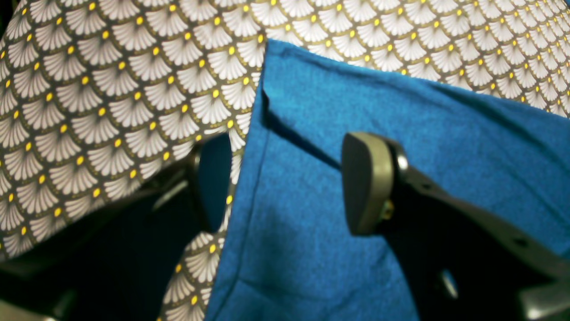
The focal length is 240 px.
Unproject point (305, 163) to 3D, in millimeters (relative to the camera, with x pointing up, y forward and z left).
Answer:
(0, 212, -14)

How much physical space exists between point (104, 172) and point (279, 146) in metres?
0.138

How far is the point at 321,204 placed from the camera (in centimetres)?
20.9

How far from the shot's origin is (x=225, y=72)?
0.679ft

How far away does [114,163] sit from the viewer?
7.39 inches

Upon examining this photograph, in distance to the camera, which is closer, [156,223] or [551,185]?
[156,223]

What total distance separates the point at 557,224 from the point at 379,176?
0.963ft

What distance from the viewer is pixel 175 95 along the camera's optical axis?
0.651 feet

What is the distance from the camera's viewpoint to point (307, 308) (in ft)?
0.649

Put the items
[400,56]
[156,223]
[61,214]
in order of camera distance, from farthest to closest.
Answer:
[400,56]
[61,214]
[156,223]

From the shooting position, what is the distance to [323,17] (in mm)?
224

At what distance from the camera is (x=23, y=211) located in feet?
0.578

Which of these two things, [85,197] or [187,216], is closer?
[187,216]

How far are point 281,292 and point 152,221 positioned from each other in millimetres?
159

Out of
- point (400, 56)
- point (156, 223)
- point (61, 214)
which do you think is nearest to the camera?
point (156, 223)

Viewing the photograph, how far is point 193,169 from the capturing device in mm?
82

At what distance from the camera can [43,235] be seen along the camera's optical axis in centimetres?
17.6

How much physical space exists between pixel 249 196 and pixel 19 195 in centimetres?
17.0

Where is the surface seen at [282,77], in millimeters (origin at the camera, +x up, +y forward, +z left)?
(75, 213, 7)

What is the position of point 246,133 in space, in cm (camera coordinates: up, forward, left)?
(2.6, 20.7, 3.7)

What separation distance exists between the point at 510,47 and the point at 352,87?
184 millimetres

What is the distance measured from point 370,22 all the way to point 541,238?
0.891 feet

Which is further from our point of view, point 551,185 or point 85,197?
point 551,185
